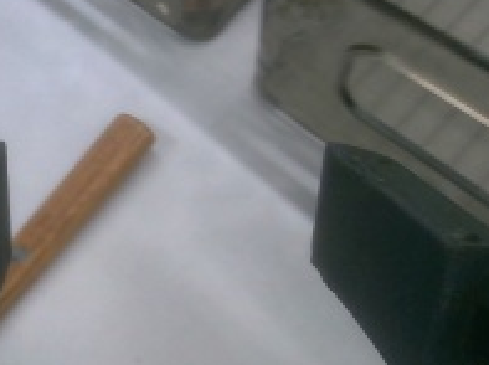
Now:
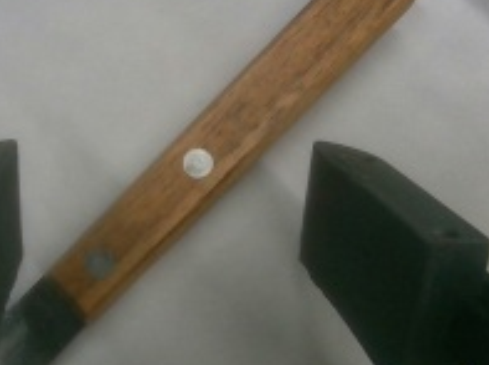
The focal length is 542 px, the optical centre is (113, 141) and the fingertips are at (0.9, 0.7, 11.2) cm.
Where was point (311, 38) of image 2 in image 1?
[88, 170]
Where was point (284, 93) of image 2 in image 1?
[70, 206]
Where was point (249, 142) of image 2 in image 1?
[48, 240]
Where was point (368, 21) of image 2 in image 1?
[121, 156]
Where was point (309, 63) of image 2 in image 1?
[85, 186]
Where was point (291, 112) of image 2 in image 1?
[76, 218]
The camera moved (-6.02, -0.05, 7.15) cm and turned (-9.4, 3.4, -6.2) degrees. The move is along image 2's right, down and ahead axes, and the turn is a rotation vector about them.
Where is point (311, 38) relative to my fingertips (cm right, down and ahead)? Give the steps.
In image 1: (88, 170)
Lens distortion: small
Without the rotation = (88, 170) rotated by (9.4, -3.4, 6.2) degrees = (57, 76)
Shift in x = 57 - 311 = -254 px
Pixels from centre = 57 - 113 = -56 px
Depth = (focal length * move right - pixels from centre * move ahead) / shift = (542 * (-6.02) - (-56) * 7.15) / (-254) = (-3262.84 - (-400.4)) / (-254) = -2862.44 / (-254) = 11.3 cm
Right of the camera = (x - centre x) * depth / focal length = (311 - 113) * 11.3 / 542 = 4.1 cm
Down from the camera = (y - centre y) * depth / focal length = (38 - 141) * 11.3 / 542 = -2.1 cm
From the fingertips = (right, down, depth) - fingertips = (4.1, -2.1, 11.3) - (0.9, 0.7, 11.2) = (3.2, -2.8, 0.1) cm
Is that point where the fingertips would close? no
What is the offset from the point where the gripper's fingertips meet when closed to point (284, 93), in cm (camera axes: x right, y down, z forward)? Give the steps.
In image 1: (70, 206)
Lens distortion: small
Without the rotation = (70, 206) rotated by (9.4, -3.4, 6.2) degrees = (36, 110)
Shift in x = 36 - 284 = -248 px
Pixels from centre = 36 - 113 = -77 px
Depth = (focal length * move right - pixels from centre * move ahead) / shift = (542 * (-6.02) - (-77) * 7.15) / (-248) = (-3262.84 - (-550.55)) / (-248) = -2712.29 / (-248) = 10.9 cm
Right of the camera = (x - centre x) * depth / focal length = (284 - 113) * 10.9 / 542 = 3.4 cm
Down from the camera = (y - centre y) * depth / focal length = (93 - 141) * 10.9 / 542 = -1.0 cm
From the fingertips = (right, down, depth) - fingertips = (3.4, -1.0, 10.9) - (0.9, 0.7, 11.2) = (2.5, -1.7, -0.3) cm
Is that point where the fingertips would close? maybe
